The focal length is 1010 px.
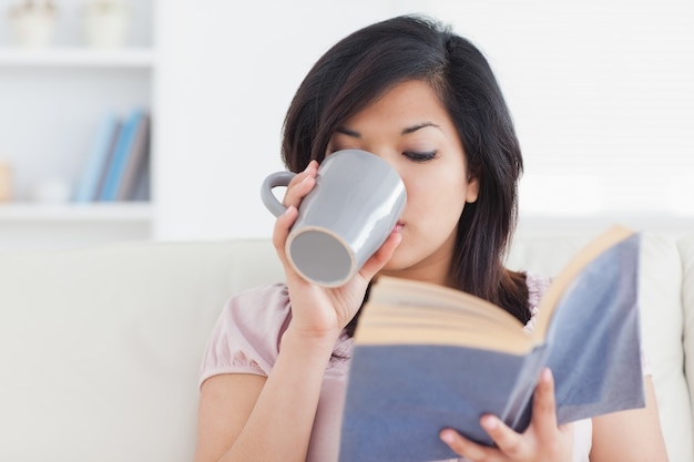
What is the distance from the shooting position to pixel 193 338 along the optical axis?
1571mm

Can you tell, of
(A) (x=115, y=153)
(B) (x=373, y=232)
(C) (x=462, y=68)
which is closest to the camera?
(B) (x=373, y=232)

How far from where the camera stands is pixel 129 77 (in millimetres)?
3484

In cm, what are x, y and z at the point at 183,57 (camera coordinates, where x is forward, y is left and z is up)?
(343, 55, 59)

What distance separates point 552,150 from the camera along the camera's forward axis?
11.3 ft

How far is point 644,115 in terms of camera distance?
3434 mm

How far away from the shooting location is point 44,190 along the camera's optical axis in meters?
3.35

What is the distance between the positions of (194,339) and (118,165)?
1.92m

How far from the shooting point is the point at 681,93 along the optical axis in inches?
135

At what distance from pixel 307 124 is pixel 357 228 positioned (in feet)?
1.42

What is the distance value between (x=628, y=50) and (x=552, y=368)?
268 cm

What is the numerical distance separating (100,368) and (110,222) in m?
2.06

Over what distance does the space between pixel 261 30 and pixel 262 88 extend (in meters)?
0.20

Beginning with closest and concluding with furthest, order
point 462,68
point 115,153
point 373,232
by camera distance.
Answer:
point 373,232 < point 462,68 < point 115,153

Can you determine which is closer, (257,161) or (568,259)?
(568,259)

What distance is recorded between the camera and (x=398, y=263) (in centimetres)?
136

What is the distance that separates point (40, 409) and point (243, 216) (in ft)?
6.56

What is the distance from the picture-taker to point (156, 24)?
10.9 ft

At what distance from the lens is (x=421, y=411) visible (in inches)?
37.3

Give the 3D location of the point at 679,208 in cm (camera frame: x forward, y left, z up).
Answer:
(344, -113, 8)

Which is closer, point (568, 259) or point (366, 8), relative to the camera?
point (568, 259)

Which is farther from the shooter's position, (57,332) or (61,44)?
(61,44)

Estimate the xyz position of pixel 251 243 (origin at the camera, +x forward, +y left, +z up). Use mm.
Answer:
(1697, 161, -20)
